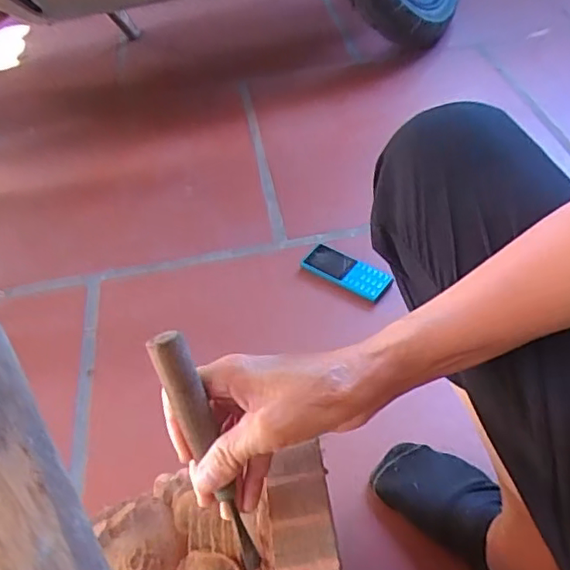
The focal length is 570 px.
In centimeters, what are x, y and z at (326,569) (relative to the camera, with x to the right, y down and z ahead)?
(2.6, 17.6, 35.1)

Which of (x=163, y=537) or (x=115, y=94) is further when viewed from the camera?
(x=115, y=94)

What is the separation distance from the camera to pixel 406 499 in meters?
0.573

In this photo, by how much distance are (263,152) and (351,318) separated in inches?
14.42

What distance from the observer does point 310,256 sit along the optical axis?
821 mm

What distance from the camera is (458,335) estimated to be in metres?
0.334

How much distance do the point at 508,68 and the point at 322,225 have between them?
56.5 cm

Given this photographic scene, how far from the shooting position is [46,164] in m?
1.043

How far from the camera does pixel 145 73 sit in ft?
4.525

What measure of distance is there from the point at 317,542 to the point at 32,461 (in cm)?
21.1

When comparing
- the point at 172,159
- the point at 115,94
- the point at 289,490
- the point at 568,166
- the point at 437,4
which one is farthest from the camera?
the point at 115,94

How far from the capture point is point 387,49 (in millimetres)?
1192

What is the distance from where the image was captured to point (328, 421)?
0.319 meters

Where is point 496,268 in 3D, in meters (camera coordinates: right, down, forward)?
(0.127, -0.010, 0.339)

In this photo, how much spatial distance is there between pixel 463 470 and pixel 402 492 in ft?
0.224

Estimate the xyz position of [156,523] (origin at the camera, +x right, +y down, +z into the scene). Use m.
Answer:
(-0.094, 0.175, 0.417)

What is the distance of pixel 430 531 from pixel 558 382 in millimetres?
281

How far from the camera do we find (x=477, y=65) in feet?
3.738

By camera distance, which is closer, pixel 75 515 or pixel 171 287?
pixel 75 515

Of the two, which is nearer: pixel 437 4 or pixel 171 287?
pixel 171 287

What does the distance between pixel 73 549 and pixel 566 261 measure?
28.9cm

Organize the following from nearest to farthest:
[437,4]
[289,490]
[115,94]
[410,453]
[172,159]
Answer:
1. [289,490]
2. [410,453]
3. [172,159]
4. [437,4]
5. [115,94]

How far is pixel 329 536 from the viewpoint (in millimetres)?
364
